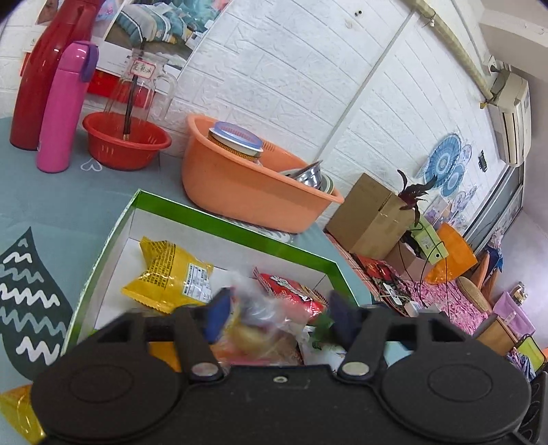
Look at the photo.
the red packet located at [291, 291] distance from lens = 0.288 metres
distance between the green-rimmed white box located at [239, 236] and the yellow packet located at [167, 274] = 0.119 metres
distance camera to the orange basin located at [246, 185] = 0.387 metres
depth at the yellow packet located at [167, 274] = 0.192 metres
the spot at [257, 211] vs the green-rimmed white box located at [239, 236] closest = The green-rimmed white box located at [239, 236]
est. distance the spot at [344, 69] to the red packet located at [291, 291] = 0.596 metres
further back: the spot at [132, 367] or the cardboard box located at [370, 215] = The cardboard box located at [370, 215]
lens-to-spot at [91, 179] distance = 0.308 metres
